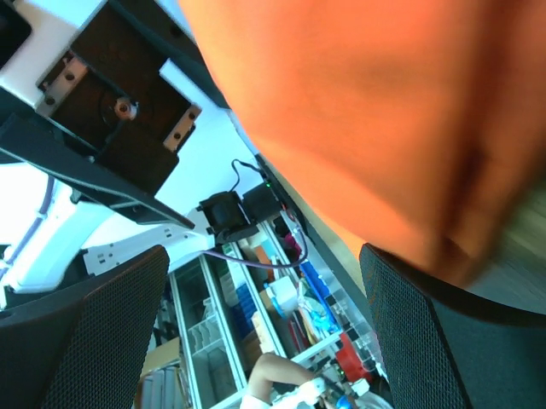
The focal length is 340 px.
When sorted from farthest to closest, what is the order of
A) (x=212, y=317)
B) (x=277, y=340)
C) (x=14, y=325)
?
(x=212, y=317), (x=277, y=340), (x=14, y=325)

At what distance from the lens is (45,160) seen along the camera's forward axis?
0.199 meters

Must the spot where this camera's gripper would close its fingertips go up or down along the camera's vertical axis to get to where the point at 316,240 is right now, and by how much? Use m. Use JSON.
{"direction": "down", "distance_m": 0.032}

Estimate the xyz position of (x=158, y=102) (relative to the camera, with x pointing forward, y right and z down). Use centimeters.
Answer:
(25.9, -9.0, -8.0)

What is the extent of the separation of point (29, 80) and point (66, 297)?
0.630 ft

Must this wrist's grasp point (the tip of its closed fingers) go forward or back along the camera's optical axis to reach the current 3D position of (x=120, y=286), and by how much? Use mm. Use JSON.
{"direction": "back", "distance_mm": 44}

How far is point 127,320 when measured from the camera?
0.109 meters

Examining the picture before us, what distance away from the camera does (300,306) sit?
7.033 feet

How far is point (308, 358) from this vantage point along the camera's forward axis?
2.019 meters

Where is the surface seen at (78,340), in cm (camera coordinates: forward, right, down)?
(8.3, -4.9, 3.3)

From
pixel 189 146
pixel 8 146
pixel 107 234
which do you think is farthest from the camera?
pixel 189 146

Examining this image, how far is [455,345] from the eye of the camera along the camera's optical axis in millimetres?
71

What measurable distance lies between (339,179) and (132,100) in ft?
0.627

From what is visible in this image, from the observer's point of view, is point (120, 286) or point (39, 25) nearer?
point (120, 286)

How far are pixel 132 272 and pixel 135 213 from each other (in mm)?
142

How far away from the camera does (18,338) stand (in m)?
0.064

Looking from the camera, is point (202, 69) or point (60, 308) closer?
point (60, 308)

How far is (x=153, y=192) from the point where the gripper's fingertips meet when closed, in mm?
146

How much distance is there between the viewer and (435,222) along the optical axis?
9.4 cm

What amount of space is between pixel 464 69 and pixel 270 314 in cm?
237.9

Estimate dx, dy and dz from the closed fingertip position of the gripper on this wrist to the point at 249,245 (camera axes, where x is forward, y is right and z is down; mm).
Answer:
(2615, -200, 298)

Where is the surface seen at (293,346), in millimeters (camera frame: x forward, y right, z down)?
(2111, 120, 876)

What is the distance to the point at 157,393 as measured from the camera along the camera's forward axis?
2.121 metres

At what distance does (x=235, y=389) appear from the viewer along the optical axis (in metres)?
2.047

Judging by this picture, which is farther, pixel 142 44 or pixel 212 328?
pixel 212 328

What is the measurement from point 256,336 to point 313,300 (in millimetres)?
606

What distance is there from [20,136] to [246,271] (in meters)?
2.473
